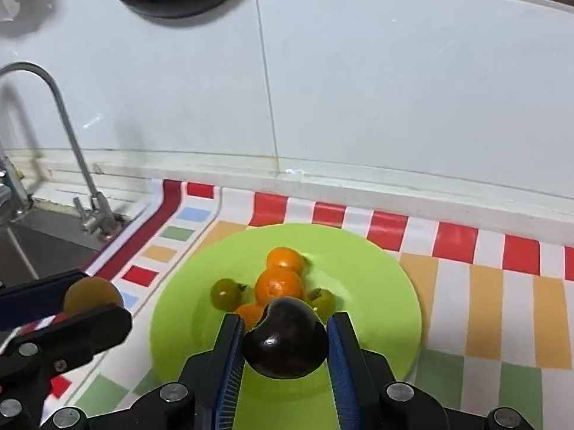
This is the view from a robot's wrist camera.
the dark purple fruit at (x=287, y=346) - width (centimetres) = 2.8
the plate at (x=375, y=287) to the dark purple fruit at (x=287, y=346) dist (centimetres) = 20.3
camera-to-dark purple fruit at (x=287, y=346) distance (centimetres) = 11.1
